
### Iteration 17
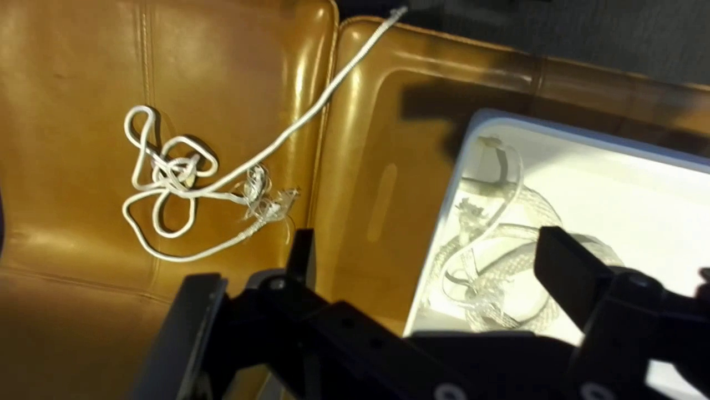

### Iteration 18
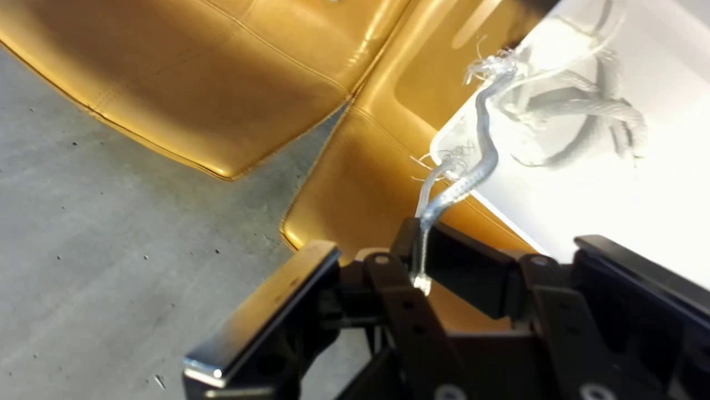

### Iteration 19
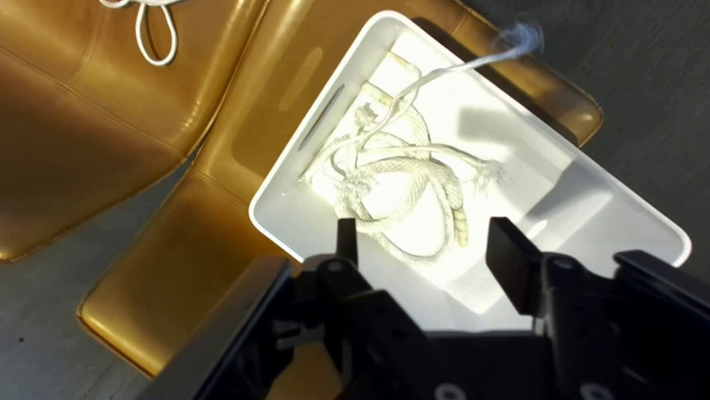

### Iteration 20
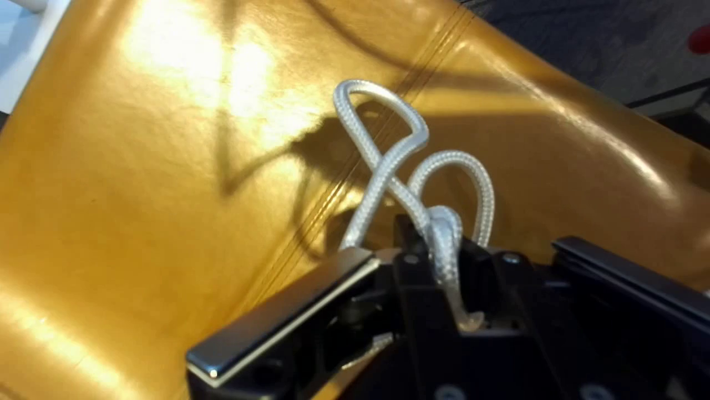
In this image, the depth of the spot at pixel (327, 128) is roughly 27.1 cm.
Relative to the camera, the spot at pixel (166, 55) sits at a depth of 27.2 cm.
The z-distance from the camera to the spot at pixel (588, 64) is 97.8 cm.
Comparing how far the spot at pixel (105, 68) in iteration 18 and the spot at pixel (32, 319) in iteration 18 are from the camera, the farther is the spot at pixel (105, 68) in iteration 18.
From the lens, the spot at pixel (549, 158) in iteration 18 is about 59.2 cm away.
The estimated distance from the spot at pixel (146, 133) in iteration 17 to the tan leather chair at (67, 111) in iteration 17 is 10.6 cm.
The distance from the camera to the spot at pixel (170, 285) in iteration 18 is 47.4 cm.
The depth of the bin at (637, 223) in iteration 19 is 44.4 cm.
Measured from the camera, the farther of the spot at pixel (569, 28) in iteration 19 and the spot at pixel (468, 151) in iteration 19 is the spot at pixel (569, 28) in iteration 19.
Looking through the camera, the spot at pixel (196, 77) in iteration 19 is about 57.8 cm away.
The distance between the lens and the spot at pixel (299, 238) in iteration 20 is 27.6 cm.
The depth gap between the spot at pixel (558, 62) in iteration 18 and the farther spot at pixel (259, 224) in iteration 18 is 8.5 cm.
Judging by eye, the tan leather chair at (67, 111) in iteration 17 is 50.5 cm from the camera.
